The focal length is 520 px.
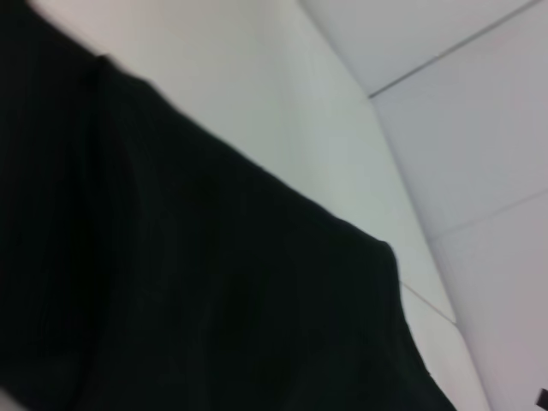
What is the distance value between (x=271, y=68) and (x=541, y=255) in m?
0.594

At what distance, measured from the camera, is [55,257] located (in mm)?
227

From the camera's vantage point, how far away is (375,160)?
0.953m

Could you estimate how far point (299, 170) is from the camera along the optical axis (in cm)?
56.5

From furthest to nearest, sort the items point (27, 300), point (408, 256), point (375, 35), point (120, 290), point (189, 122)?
point (375, 35)
point (408, 256)
point (189, 122)
point (120, 290)
point (27, 300)

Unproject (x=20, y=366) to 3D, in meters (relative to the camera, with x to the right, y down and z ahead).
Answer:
(-0.091, 0.058, 0.192)

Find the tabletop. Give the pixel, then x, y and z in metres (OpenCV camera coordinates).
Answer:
(282, 112), at (0.017, -0.112, 0.608)

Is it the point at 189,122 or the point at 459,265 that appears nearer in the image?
the point at 189,122

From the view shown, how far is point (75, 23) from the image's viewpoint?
32.7cm

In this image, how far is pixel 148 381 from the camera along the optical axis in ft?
0.794

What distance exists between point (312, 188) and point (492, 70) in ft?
2.343

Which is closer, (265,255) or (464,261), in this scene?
(265,255)

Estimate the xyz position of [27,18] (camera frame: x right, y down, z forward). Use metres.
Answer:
(-0.130, -0.103, 0.286)

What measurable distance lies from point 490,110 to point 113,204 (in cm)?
97.2

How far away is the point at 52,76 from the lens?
28.0cm

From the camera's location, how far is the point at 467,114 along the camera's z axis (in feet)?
3.576

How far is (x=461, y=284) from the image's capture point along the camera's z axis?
970mm

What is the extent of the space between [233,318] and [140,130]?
0.131 m
